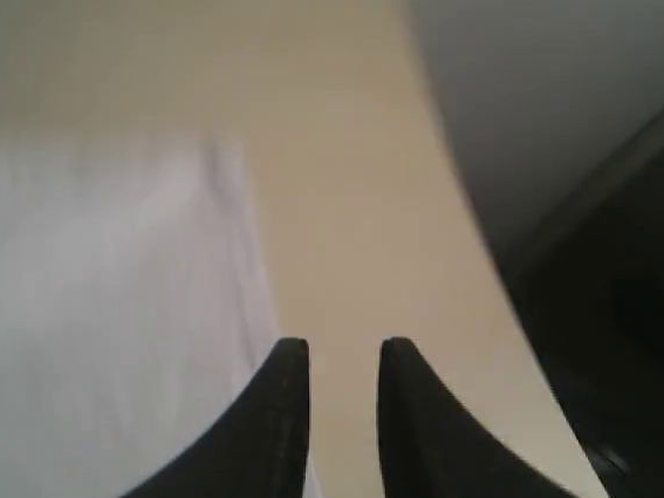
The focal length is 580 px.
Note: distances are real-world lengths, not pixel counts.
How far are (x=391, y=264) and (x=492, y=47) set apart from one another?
0.394 metres

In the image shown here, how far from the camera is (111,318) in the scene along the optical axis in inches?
13.54

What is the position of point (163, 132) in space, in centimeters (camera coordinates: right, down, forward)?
(-12.8, -8.8, 43.7)

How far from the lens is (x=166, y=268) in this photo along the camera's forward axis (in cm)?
37.4

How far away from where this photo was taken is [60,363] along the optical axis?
32.0 cm

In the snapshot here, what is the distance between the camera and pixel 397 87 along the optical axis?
2.001ft

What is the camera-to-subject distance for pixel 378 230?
46.6 centimetres

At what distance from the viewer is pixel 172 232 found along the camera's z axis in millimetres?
392

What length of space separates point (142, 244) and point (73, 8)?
0.237 meters

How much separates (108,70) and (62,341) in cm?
22.8

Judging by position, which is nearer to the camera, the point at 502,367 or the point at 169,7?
the point at 502,367

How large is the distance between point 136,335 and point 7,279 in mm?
78

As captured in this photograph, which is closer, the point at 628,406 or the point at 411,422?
the point at 411,422

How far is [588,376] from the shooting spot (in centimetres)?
130.4

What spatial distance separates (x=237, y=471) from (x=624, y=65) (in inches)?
34.02

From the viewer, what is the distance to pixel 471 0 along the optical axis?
63.8 centimetres

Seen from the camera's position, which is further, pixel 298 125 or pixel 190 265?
pixel 298 125

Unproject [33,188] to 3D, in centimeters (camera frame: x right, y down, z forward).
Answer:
(-19.0, -3.9, 37.2)

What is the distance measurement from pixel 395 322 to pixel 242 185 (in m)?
0.153

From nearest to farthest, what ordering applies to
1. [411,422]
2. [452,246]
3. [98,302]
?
[411,422] → [98,302] → [452,246]

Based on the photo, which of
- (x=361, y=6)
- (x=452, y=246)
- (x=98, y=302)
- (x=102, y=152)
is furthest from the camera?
(x=361, y=6)

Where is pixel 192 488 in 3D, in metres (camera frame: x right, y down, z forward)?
(-0.016, 0.027, 0.069)

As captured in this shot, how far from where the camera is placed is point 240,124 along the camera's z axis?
474 millimetres
